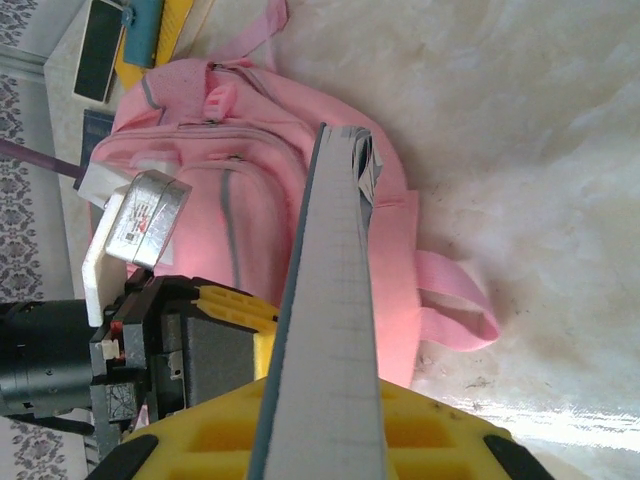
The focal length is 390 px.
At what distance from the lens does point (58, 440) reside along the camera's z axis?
0.70m

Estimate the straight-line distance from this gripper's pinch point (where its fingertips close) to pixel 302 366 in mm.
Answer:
41

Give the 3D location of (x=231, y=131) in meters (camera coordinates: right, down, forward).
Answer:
(-0.075, -0.090, 0.324)

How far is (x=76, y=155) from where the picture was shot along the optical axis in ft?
2.19

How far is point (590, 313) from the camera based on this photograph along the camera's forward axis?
217mm

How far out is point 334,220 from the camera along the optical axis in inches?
3.22

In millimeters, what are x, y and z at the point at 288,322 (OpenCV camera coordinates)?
(-5, 13, 62)

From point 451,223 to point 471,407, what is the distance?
0.12m

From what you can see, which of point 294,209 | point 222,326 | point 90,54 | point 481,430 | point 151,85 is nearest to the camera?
point 481,430

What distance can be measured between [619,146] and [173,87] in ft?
1.19

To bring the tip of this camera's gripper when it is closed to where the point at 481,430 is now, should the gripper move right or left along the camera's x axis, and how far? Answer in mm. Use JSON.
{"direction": "right", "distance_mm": 26}

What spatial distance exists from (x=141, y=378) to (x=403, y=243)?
6.97 inches

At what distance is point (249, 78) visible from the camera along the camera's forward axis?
0.35m

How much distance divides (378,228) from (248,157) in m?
0.13

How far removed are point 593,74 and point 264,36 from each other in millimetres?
273

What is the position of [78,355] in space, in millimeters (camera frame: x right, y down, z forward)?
(-121, 58, 192)

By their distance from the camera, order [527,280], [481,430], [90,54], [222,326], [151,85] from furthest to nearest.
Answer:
[90,54] → [151,85] → [527,280] → [222,326] → [481,430]

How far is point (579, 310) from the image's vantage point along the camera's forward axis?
22.0 centimetres

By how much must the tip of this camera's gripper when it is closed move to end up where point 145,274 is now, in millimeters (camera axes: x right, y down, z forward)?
(-102, -16, 129)

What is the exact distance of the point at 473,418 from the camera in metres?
0.07

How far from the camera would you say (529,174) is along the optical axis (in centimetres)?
23.2

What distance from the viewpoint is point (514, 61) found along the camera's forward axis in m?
0.23

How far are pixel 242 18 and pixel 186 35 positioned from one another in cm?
9.3

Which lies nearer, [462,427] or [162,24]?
[462,427]

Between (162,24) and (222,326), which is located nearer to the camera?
(222,326)

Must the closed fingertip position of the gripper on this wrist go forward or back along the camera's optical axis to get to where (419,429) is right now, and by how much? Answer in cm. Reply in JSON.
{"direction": "back", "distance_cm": 2.3}

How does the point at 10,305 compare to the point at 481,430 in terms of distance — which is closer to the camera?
the point at 481,430
